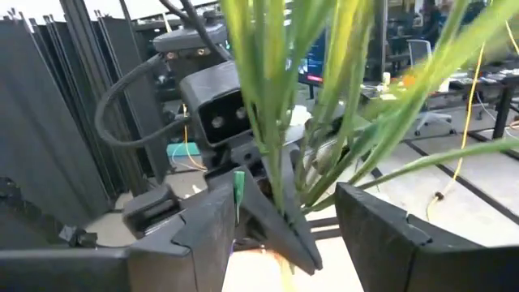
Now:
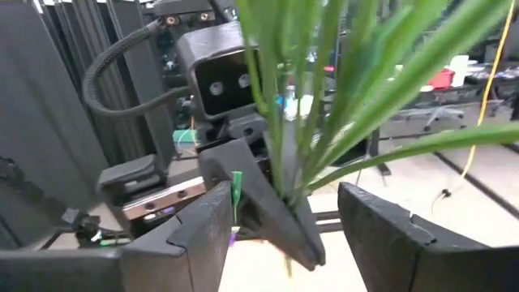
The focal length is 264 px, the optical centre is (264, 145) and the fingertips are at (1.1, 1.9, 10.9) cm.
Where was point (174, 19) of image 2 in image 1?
[173, 54]
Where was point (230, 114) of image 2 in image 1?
[230, 141]
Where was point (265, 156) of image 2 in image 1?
[264, 175]
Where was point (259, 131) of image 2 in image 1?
[257, 156]
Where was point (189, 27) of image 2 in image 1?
[187, 60]
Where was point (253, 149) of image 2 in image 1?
[252, 171]
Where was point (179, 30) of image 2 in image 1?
[178, 62]
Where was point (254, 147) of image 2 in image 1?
[253, 169]
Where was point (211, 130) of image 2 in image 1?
[214, 156]
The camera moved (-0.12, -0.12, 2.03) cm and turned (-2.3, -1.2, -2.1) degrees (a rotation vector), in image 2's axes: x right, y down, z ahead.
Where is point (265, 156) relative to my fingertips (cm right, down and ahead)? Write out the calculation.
Same point in image 1: (264, 175)
Lens distortion: small
Without the rotation = (264, 175) rotated by (2.3, 1.2, 2.1) degrees = (269, 164)
Shift in y = 164 - 156 = 8 px, too small to triangulate
Estimated depth ≈ 17.2 cm
Right of the camera = (x - centre x) * depth / focal length = (265 - 264) * 17.2 / 264 = 0.1 cm
Down from the camera = (y - centre y) * depth / focal length = (156 - 145) * 17.2 / 264 = 0.7 cm
Offset = (right, down, depth) - fingertips = (0.1, 0.7, 17.2) - (1.1, 1.9, 10.9) = (-1.0, -1.2, 6.3) cm
Between the fingers? no
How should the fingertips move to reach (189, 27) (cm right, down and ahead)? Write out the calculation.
Same point in image 1: (187, 60)
Lens distortion: small, but the point shifts too little to triangulate reliably
Estimated depth ≈ 20.7 cm
Right of the camera = (x - centre x) * depth / focal length = (189 - 264) * 20.7 / 264 = -5.9 cm
Down from the camera = (y - centre y) * depth / focal length = (27 - 145) * 20.7 / 264 = -9.3 cm
Offset = (right, down, depth) - fingertips = (-5.9, -9.3, 20.7) - (1.1, 1.9, 10.9) = (-7.0, -11.2, 9.8) cm
Between the fingers? no
